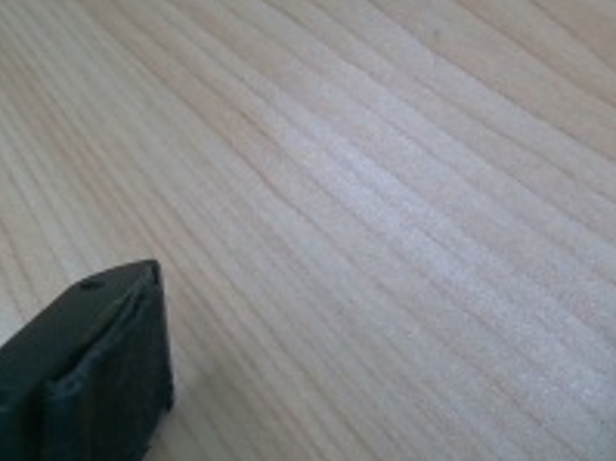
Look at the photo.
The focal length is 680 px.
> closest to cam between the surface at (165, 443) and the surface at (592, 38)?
The surface at (165, 443).
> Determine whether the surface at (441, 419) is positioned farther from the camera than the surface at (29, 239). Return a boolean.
False
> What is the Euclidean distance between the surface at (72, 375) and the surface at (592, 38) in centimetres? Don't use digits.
Twelve centimetres.
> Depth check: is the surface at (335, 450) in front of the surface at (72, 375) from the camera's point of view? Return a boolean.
False
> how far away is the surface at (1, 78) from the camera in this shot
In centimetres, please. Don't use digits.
Fourteen centimetres.
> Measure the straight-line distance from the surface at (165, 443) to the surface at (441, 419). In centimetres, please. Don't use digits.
Four centimetres.
